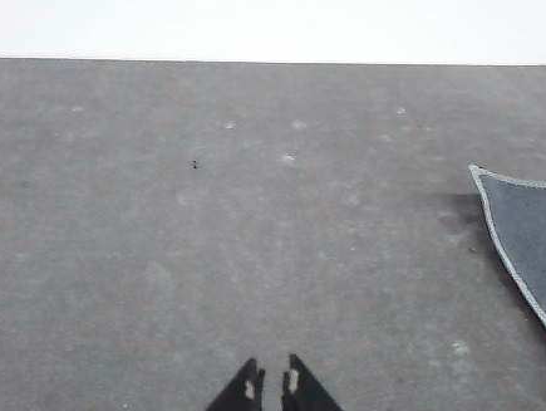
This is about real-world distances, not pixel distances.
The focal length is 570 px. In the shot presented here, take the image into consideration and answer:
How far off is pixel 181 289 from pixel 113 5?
461 mm

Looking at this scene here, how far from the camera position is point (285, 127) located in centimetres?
54.4

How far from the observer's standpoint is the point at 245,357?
0.281 metres

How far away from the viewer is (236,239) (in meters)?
0.373

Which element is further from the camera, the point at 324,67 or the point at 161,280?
the point at 324,67

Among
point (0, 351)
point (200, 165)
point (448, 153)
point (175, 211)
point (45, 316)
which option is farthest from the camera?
point (448, 153)

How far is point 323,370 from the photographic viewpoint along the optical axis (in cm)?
27.5

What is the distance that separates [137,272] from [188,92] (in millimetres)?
319

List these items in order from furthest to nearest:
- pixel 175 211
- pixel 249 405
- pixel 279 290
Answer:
pixel 175 211
pixel 279 290
pixel 249 405

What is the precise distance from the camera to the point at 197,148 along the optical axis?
492 mm

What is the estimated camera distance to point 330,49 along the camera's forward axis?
716 millimetres

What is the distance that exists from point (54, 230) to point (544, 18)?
0.636 m

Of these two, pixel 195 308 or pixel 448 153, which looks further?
pixel 448 153

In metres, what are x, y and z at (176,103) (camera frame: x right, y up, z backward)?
(-0.097, 0.102, -0.582)

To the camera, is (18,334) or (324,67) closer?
(18,334)

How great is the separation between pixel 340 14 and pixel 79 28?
1.006ft

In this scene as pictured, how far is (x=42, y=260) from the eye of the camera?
34.4cm

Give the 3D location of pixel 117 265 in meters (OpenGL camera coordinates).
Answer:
(-0.094, -0.036, -0.342)

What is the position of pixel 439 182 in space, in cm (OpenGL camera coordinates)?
(13.2, 1.8, -45.5)

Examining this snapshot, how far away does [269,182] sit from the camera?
44.4 cm

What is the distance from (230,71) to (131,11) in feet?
0.429

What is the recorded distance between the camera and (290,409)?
10.2cm

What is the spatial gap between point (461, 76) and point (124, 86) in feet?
1.303
